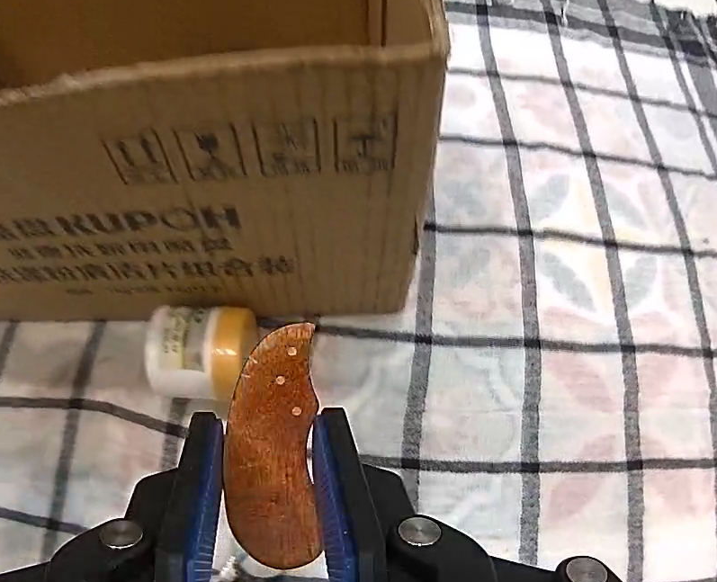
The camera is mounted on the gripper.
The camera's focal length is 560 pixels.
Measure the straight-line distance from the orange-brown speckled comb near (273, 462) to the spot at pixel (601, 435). Roughly 18.1 cm
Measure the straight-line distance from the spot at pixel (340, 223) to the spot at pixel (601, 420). Roughly 15.6 cm
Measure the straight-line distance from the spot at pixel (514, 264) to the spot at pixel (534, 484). Roughly 10.7 cm
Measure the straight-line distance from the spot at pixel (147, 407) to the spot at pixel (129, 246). Roughly 8.7 cm
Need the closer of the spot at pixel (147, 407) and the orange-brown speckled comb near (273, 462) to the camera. The orange-brown speckled comb near (273, 462)
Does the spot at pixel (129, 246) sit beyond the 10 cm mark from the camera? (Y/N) Y
